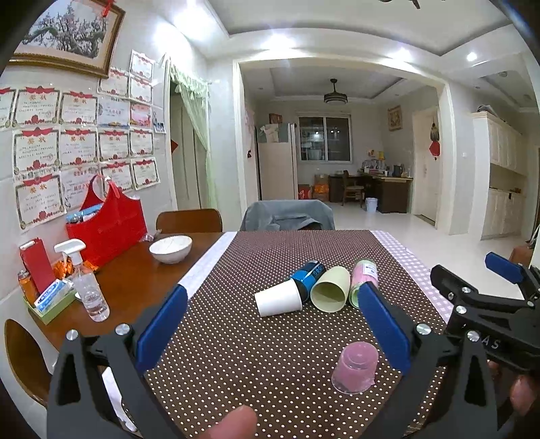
Which lies at a shorter distance from the camera: the dotted brown tablecloth at [236, 355] or the surface at [177, 181]?

The dotted brown tablecloth at [236, 355] is closest.

